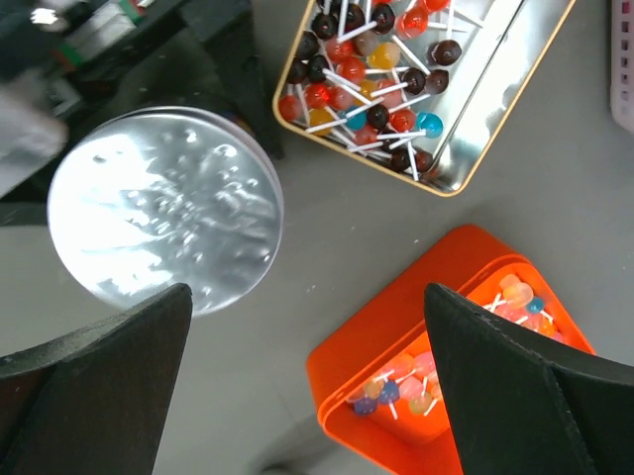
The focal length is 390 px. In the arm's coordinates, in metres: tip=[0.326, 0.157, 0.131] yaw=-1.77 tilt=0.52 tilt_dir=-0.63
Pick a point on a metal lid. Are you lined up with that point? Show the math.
Metal lid: pixel (165, 198)
Spot straight below the gripper: (266, 201)
Gap right in the image ≈ -0.049 m
Gap up in the image ≈ 0.035 m
Image right, in the arm's axes = (cos(yaw), sin(yaw)) = (cos(-1.77), sin(-1.77)) = (-0.198, -0.980)
Image up, in the arm's axes = (-sin(yaw), cos(yaw)) = (0.980, -0.198)
Move = gap right × image right + gap up × image up = -0.049 × (-0.198, -0.980) + 0.035 × (0.980, -0.198) = (0.044, 0.041) m
Target = tip + move = (0.326, 0.157) + (0.044, 0.041) = (0.370, 0.198) m
Length of the move = √(0.044² + 0.041²) = 0.060 m
Lined up (within 0.02 m)? 0.060 ≥ 0.02, so no
